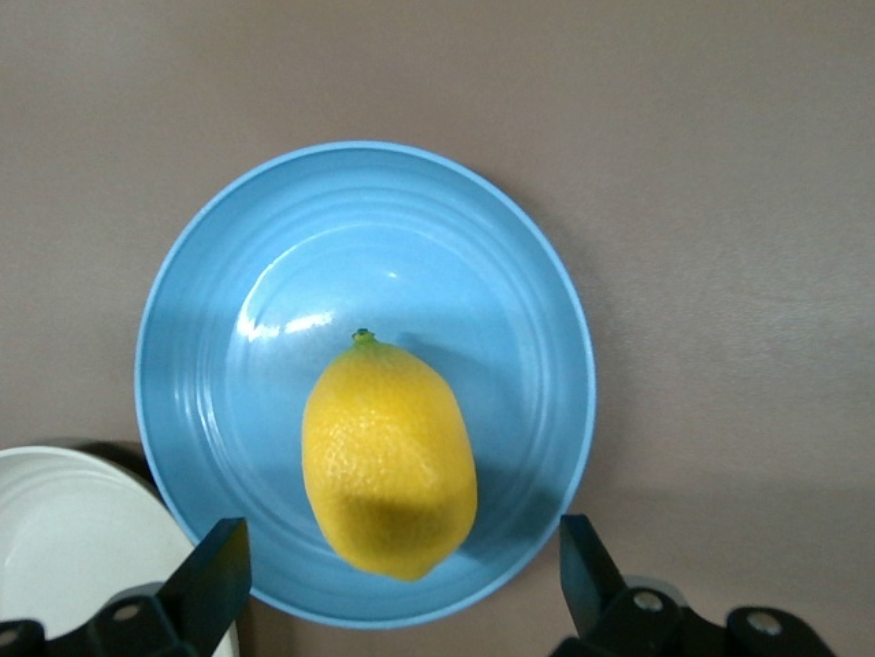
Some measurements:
(1) Is the round blue plate at 207,330 closer to the left or right edge of the photo?
Solution: Left
(2) Should a person facing the camera turn right to look at the round blue plate at 207,330?
Solution: Yes
